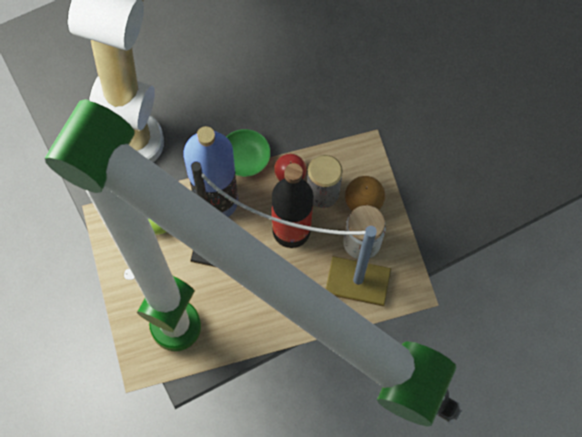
In this picture, how far from the camera is the can near (325, 180)? Answer in a sentence.
I'd estimate 1.90 m.
Using depth, how far is the point at (252, 216) from the bottle near (214, 167)? Tell me briefly.
Estimated: 0.26 m.
Any idea how far the can near (325, 180) is from the jar near (359, 223)? Tell me briefly.
approx 0.11 m
Depth of the jar near (359, 223) from the viewer? Tell me briefly.
Depth: 1.88 m.
is the bottle near (214, 167) closer than 3 m to the camera
Yes or no?
yes
